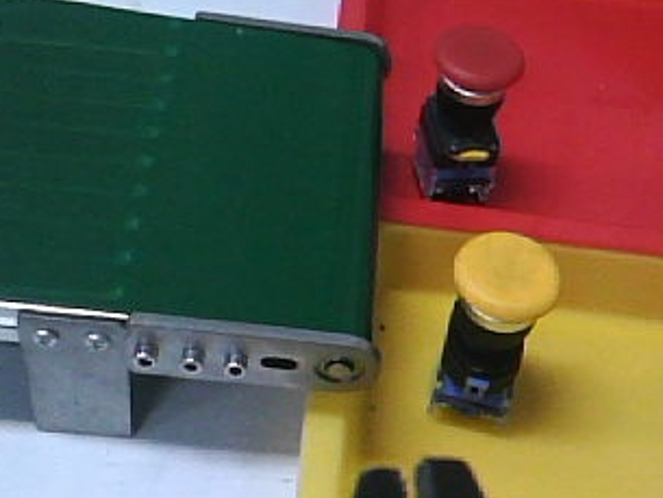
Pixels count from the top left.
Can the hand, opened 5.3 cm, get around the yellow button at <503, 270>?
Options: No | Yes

Yes

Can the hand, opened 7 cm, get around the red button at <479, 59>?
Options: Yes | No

Yes

